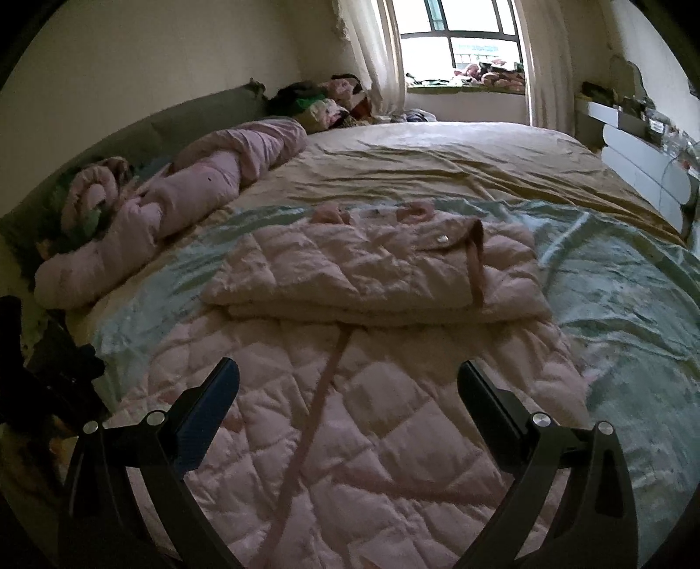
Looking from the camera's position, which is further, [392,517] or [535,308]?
[535,308]

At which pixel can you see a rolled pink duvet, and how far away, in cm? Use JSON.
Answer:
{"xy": [184, 193], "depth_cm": 76.1}

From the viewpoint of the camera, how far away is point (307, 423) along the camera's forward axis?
229mm

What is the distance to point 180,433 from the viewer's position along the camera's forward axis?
2.35 inches

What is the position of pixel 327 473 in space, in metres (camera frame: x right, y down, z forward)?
(-0.018, 0.157, 0.188)

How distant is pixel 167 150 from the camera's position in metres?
1.149

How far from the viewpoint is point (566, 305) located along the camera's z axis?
275mm

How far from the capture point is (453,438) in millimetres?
185

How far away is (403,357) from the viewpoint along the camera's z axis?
0.265m

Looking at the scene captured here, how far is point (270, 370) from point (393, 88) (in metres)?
2.683

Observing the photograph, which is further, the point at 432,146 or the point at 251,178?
the point at 251,178

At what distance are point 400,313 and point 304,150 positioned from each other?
4.347 feet

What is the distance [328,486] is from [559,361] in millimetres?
248

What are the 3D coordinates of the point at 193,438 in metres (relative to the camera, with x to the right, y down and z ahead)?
(-0.050, 0.048, 0.065)

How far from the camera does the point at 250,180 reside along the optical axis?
1026 millimetres

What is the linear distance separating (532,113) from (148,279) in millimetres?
2949

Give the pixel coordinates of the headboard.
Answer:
(145,123)

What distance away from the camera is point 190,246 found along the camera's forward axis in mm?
712

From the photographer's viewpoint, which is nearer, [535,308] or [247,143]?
[535,308]
